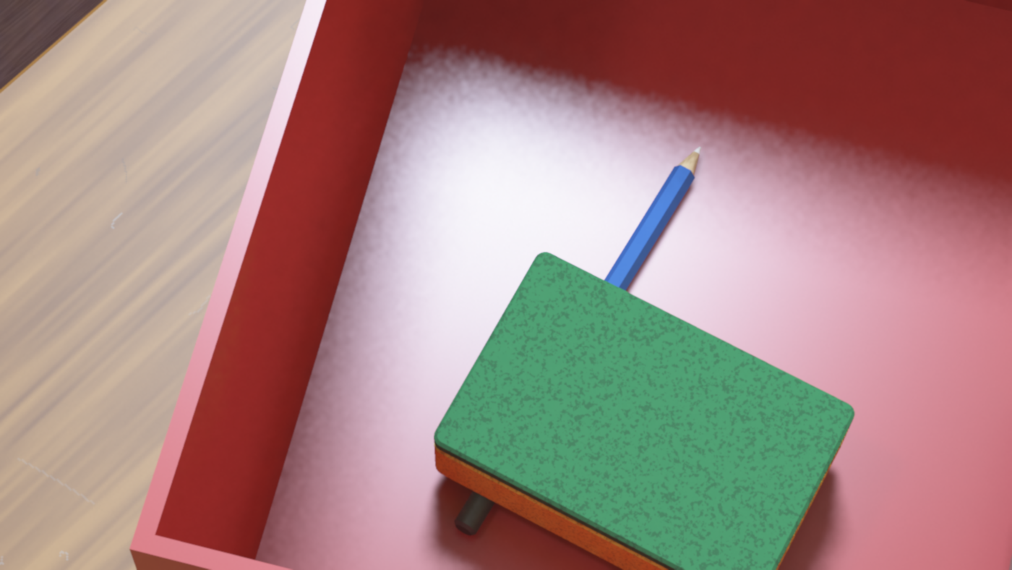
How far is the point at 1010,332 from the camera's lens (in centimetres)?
80.6

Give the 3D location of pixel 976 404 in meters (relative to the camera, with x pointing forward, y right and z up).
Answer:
(0.797, 0.145, -0.037)

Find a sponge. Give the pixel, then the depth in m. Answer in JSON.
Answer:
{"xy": [637, 430], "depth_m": 0.748}

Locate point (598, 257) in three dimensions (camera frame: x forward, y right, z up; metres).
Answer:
(0.812, 0.029, 0.009)

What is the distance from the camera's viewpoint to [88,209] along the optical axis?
2.681ft

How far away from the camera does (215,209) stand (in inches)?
32.22

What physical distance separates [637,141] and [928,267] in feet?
0.330

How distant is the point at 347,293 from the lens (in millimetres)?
805

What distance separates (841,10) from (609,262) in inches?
4.74

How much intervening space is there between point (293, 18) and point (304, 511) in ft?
0.560

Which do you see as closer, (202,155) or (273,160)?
(273,160)

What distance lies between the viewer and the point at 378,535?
0.774 m

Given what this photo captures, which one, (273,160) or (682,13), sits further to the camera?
(682,13)

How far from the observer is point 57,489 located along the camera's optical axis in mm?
780

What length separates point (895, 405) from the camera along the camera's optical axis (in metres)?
0.796

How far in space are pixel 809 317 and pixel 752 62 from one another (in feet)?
0.298

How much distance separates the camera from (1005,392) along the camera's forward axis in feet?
2.620
